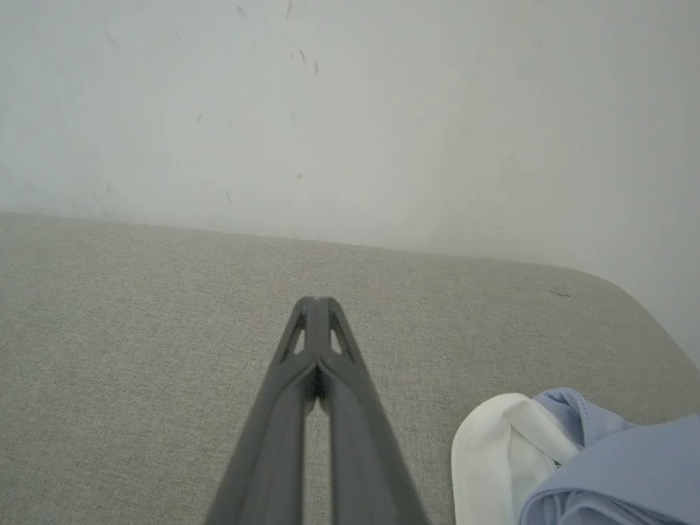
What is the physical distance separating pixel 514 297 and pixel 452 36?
319 mm

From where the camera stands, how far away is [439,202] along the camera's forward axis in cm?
56.6

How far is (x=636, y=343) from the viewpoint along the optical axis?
1.192 feet

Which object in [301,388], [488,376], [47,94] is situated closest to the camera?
[301,388]

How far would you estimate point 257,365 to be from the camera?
272 millimetres

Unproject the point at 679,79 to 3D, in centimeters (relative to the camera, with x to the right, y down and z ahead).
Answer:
(39.8, -22.1, 44.6)

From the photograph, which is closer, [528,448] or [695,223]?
[528,448]

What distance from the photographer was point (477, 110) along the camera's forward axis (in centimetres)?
48.8

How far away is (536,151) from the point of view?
51.0 cm

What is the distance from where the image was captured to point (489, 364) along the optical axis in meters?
0.304

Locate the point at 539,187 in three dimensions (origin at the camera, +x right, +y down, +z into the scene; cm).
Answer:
(27.1, -10.7, 53.8)

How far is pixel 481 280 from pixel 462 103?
0.238 m

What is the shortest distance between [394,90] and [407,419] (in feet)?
1.339

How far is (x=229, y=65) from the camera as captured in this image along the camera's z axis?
1.577 ft

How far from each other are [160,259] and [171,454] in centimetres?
24.2

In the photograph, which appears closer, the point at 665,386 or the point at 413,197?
the point at 665,386

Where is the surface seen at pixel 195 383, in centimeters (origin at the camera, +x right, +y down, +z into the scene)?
(-11.2, 8.8, 25.2)

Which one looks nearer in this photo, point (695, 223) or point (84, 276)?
point (84, 276)

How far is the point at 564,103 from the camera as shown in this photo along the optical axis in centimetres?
47.3

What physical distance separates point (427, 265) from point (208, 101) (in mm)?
391

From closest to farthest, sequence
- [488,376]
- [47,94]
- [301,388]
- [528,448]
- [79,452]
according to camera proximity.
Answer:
[301,388] < [79,452] < [528,448] < [488,376] < [47,94]

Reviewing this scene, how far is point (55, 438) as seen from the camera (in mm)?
209

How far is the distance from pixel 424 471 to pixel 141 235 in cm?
42.3
